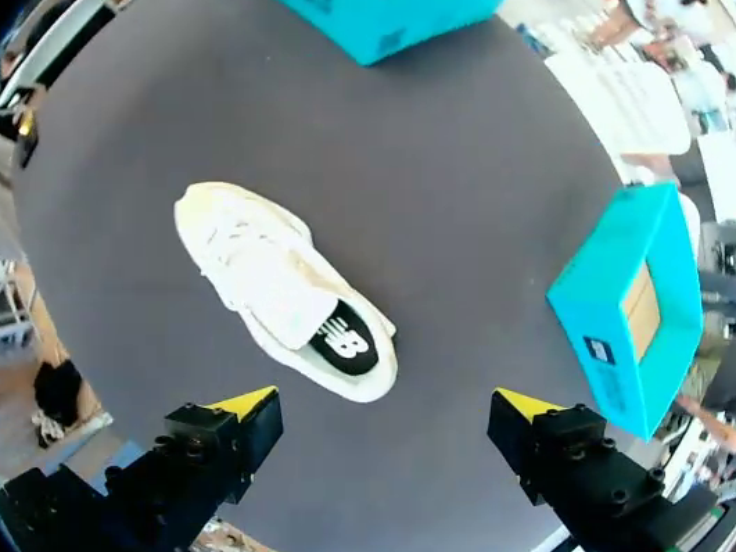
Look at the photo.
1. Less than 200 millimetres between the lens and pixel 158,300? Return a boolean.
false
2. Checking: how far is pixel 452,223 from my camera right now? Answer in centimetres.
In this image, the depth of pixel 452,223 is roughly 35.0 centimetres.
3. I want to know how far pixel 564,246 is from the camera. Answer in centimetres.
Measured from the camera, pixel 564,246 is 37.8 centimetres away.
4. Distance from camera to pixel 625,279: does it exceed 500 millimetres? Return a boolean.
false
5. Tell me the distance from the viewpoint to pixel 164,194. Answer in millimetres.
Pixel 164,194 is at a depth of 298 millimetres.
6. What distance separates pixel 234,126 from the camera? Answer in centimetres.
From the viewpoint of this photo, pixel 234,126 is 30.7 centimetres away.
